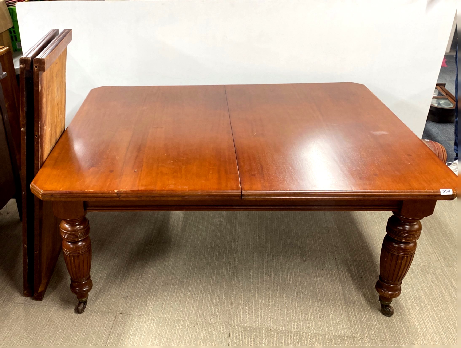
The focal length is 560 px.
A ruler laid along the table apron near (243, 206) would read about 1.19 m.
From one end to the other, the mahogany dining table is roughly 1.60 m.
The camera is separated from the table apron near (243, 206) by 2.12 m.
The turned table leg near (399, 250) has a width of 0.13 m.
